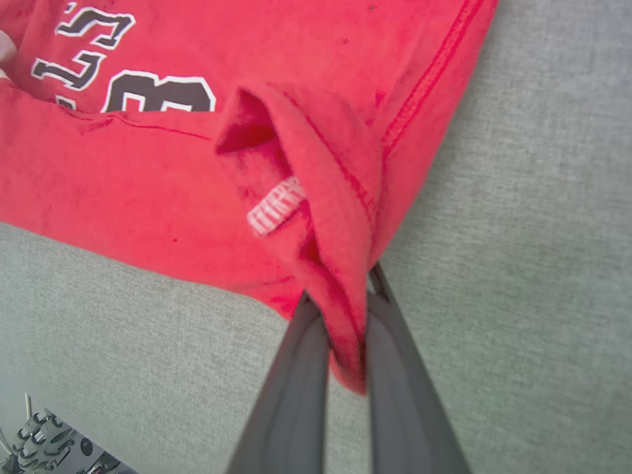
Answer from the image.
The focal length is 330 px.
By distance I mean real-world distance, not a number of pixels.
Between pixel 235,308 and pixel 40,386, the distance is 16.5 cm.
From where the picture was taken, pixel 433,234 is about 12.0 cm away.
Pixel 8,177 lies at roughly 19.5 cm from the camera.
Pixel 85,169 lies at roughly 17.9 cm from the camera.
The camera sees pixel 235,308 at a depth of 15.3 cm.
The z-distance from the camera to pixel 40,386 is 21.2 cm.
